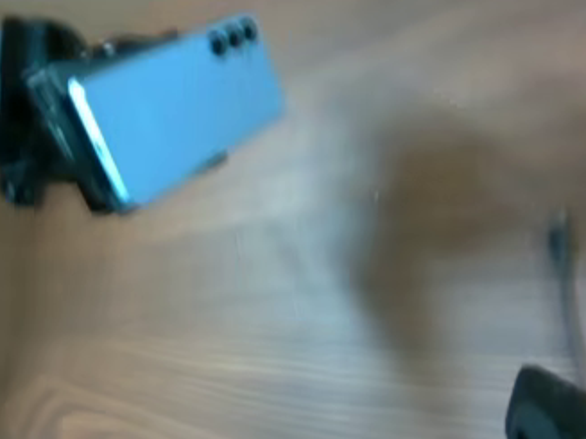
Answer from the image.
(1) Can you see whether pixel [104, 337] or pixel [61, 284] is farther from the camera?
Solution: pixel [61, 284]
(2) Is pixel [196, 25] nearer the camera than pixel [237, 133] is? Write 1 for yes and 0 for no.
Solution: 0
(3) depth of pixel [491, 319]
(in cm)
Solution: 40.8 cm
